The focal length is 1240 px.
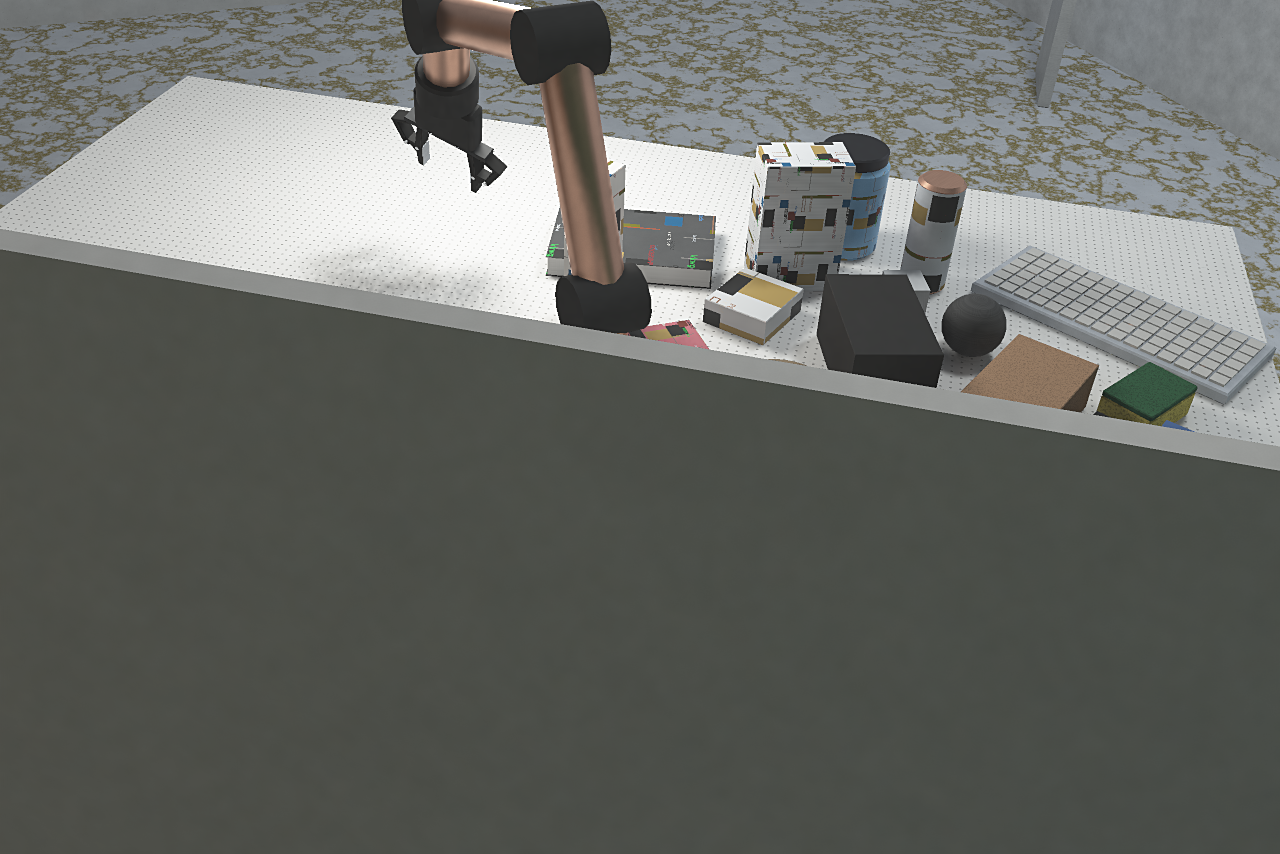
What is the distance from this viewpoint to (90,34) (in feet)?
12.685

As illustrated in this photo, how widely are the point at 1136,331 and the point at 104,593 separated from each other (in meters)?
1.056

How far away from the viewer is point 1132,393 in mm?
1224

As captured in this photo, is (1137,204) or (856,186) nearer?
(856,186)

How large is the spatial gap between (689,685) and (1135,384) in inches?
27.03

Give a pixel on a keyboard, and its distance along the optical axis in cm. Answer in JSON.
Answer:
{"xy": [1126, 322], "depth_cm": 136.5}

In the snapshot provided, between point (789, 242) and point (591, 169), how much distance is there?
1.271 feet

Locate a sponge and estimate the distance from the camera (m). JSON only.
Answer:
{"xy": [1148, 396], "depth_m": 1.221}

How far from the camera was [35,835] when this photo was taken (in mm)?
1084

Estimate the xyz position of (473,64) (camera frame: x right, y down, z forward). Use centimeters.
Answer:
(-16.9, -36.8, 126.2)

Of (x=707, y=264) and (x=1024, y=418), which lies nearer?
(x=1024, y=418)

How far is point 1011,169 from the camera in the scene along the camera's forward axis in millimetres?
3397

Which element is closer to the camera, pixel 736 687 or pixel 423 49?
pixel 736 687

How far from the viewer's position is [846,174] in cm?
133.1

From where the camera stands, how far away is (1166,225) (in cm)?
158.8

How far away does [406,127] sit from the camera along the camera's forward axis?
1370 mm

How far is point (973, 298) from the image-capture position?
1.295 metres

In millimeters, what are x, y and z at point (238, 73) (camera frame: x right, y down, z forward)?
(-1187, -1045, 3678)

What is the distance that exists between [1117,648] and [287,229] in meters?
1.110
